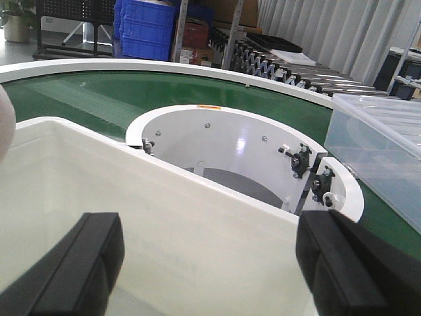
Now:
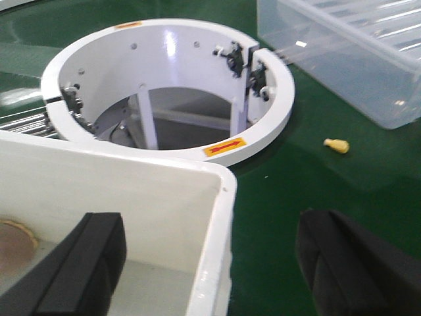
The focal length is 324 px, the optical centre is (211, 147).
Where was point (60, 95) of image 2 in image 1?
[141, 145]
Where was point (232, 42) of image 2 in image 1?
[301, 144]
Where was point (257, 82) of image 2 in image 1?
[320, 186]
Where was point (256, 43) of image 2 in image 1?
[325, 151]
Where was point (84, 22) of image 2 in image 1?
[169, 96]
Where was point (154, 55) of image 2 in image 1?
[222, 138]
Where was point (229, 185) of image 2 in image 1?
hidden
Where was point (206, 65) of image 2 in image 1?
[268, 159]
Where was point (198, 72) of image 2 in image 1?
[258, 164]
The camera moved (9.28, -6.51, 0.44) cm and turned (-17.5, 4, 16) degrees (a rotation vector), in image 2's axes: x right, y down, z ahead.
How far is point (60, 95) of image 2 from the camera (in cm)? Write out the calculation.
Same point in image 1: (141, 145)
Lens distortion: small
Corrected for the turn = (141, 145) rotated by (17.5, -4, -16) degrees = (102, 67)
Shift in x = 102 - 60 = 42 px
Pixels from centre = 102 - 211 = -109 px
Depth = (focal length * move right - pixels from centre * move ahead) / shift = (324 * 9.28 - (-109) * 0.44) / 42 = (3006.72 - (-47.96)) / 42 = 3054.68 / 42 = 72.7 cm
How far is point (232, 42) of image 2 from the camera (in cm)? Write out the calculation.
Same point in image 1: (301, 144)
Lens distortion: small
Corrected for the turn = (301, 144) rotated by (17.5, -4, -16) degrees = (263, 20)
Shift in x = 263 - 232 = 31 px
Pixels from centre = 263 - 211 = 52 px
Depth = (focal length * move right - pixels from centre * move ahead) / shift = (324 * 9.28 - 52 * 0.44) / 31 = (3006.72 - 22.88) / 31 = 2983.84 / 31 = 96.3 cm
